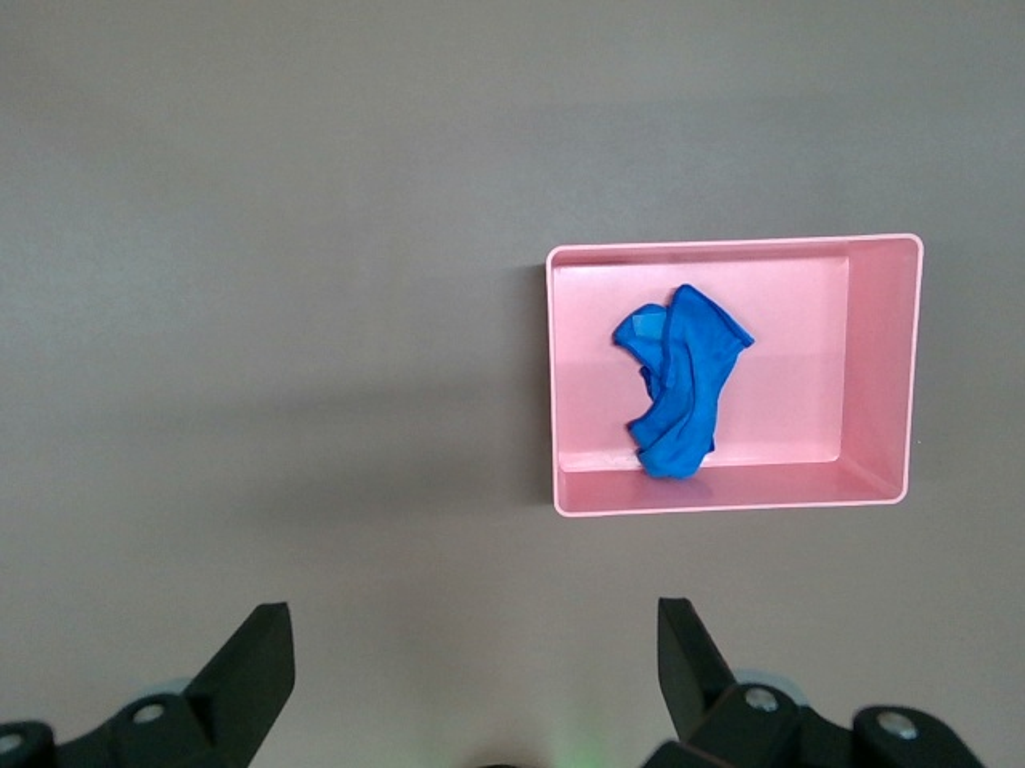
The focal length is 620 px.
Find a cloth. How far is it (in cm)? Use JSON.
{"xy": [679, 381], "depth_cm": 60.6}
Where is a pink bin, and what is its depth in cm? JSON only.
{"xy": [889, 368], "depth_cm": 56.7}
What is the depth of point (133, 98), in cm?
59.6
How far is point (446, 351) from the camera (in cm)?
63.6
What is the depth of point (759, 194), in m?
0.608
